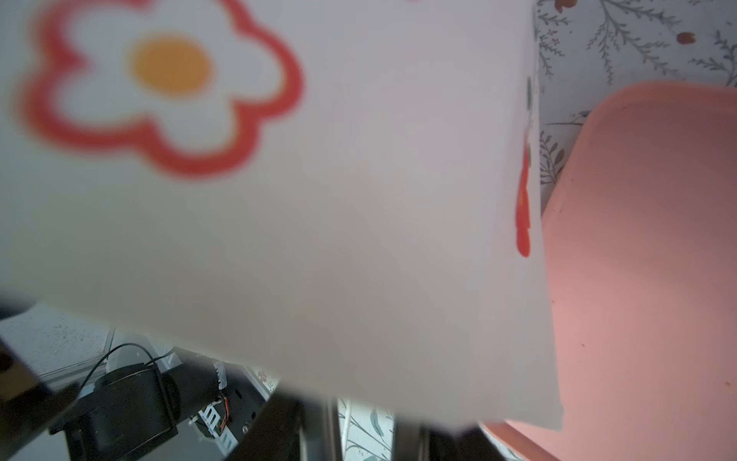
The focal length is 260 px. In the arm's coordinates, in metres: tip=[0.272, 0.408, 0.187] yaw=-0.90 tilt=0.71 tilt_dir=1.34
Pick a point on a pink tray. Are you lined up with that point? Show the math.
Pink tray: at (641, 215)
Where the gripper would land if lowered vertically: (363, 371)
Error right in the picture ≈ 0.133 m
Error up in the picture ≈ 0.060 m
Picture right, in the arm's axes = (cos(yaw), sin(yaw)) = (cos(-0.90), sin(-0.90)) = (0.622, -0.783)
Picture up, in the arm's axes = (-sin(yaw), cos(yaw)) = (0.783, 0.622)
Move = error right · picture right + error up · picture up = 0.133 · (0.622, -0.783) + 0.060 · (0.783, 0.622) = (0.130, -0.067) m
New position = tip + move = (0.272, 0.408) + (0.130, -0.067) = (0.402, 0.341) m
Distance to move = √(0.130² + (-0.067)²) = 0.146 m
Lined up (within 0.02 m)? 0.146 ≥ 0.02, so no
